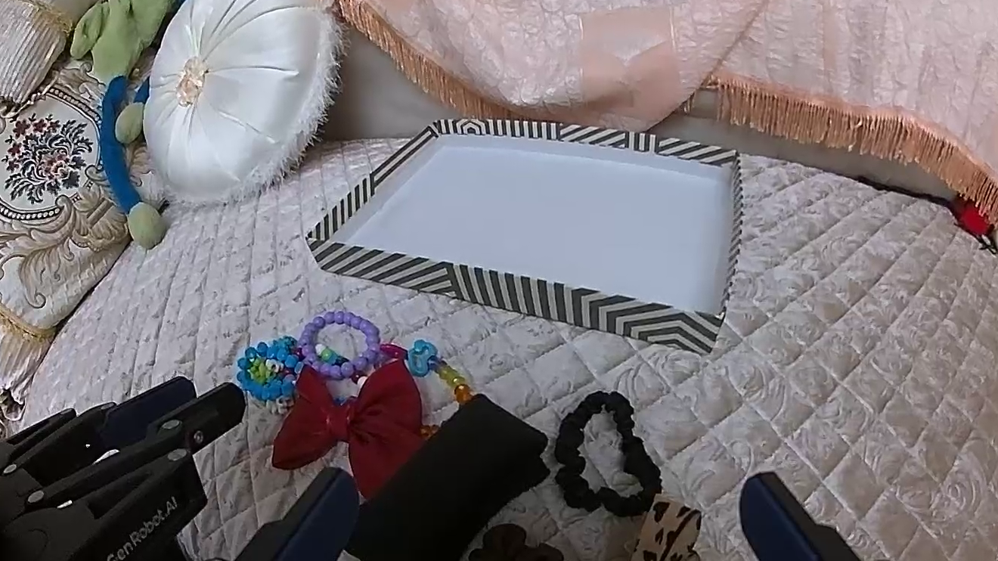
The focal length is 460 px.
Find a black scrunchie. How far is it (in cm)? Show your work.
Location: (640, 466)
Edge pixels: (556, 480), (642, 443)
Apparent size = √((642 - 556)² + (480 - 443)²) = 94 px
Physical size ≈ 4.9 cm
Distance from the camera = focal length · physical size / apparent size = 460 · 4.9 / 94 = 24.0 cm
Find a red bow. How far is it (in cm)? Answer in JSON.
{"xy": [379, 423], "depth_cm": 24.5}
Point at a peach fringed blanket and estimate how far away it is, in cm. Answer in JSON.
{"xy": [816, 20], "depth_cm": 31.8}
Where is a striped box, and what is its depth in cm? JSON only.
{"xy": [530, 296], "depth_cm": 29.9}
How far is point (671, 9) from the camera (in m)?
0.363
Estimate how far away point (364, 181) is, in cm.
39.9
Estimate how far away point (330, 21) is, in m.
0.436
